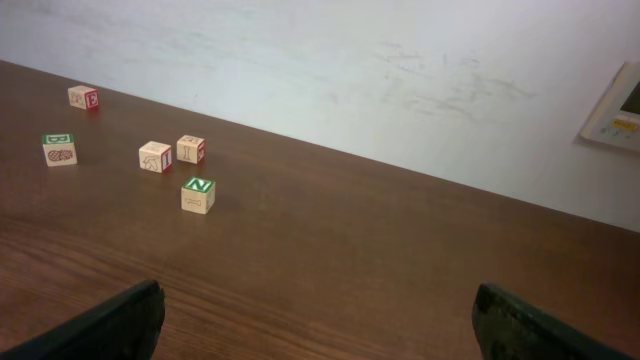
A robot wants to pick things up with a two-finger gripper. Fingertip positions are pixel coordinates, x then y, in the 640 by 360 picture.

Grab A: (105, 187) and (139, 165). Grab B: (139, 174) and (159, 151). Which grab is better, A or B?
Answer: B

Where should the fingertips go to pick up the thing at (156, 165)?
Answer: [[137, 158], [174, 167]]

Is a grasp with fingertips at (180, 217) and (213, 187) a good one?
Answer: Yes

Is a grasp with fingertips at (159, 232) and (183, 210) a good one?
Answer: No

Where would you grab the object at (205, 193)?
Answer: [[177, 196], [219, 206]]

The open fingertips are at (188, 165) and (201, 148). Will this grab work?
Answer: Yes

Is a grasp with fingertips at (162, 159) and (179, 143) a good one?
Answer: No

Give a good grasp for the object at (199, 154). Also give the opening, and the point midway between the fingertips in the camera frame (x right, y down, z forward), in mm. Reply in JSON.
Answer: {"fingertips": [[172, 151], [208, 160]], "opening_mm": 56, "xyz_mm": [-189, -35, 483]}

